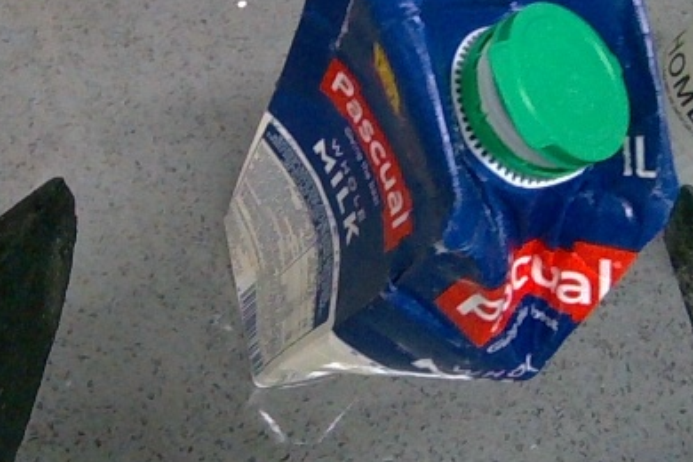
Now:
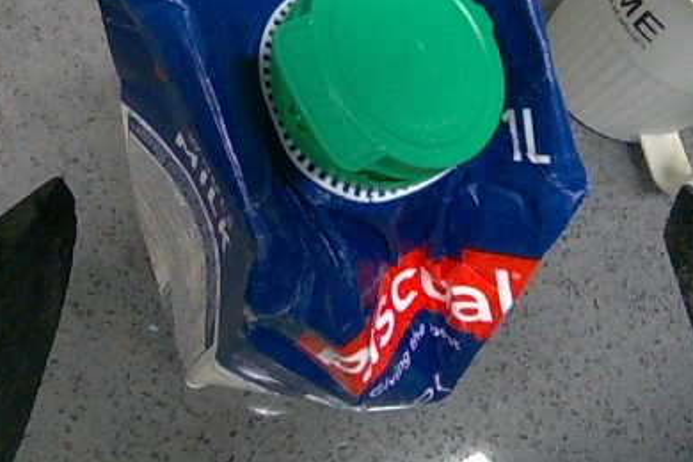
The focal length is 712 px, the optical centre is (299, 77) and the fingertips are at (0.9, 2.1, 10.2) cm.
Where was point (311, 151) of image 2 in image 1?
[488, 140]
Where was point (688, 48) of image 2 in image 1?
out of view
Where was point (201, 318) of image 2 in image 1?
[306, 305]
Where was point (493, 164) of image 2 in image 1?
[608, 176]
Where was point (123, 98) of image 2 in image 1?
[269, 109]
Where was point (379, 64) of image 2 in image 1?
[550, 82]
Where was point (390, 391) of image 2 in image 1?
[499, 354]
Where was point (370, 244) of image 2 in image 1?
[512, 222]
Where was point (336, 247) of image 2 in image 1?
[495, 215]
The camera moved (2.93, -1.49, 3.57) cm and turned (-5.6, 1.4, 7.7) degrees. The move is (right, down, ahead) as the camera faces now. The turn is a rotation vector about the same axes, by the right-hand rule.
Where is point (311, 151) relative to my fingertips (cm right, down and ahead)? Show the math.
In image 1: (488, 140)
Lens distortion: small
Without the rotation = (488, 140) rotated by (5.6, -1.4, -7.7) degrees = (471, 46)
Disparity in x = 471 - 311 = 160 px
Pixels from centre = 471 - 299 = 172 px
Depth = (focal length · move right - pixels from centre · move ahead) / disparity = (712 · 2.93 - 172 · 3.57) / 160 = (2086.16 - 614.04) / 160 = 1472.12 / 160 = 9.2 cm
Right of the camera = (x - centre x) · depth / focal length = (311 - 299) · 9.2 / 712 = 0.2 cm
Down from the camera = (y - centre y) · depth / focal length = (151 - 77) · 9.2 / 712 = 1.0 cm
From the fingertips = (right, down, depth) - fingertips = (0.2, 1.0, 9.2) - (0.9, 2.1, 10.2) = (-0.7, -1.1, -1.0) cm
Would the fingertips close on that exact spot? maybe
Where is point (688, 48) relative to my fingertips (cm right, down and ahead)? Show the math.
In image 1: out of view, so can't triangulate
Estimated depth ≈ 24.0 cm
Right of the camera = (x - centre x) · depth / focal length = (688 - 299) · 24.0 / 712 = 13.1 cm
Down from the camera = (y - centre y) · depth / focal length = (48 - 77) · 24.0 / 712 = -1.0 cm
From the fingertips = (right, down, depth) - fingertips = (13.1, -1.0, 24.0) - (0.9, 2.1, 10.2) = (12.2, -3.1, 13.8) cm
Would the fingertips close on that exact spot? no
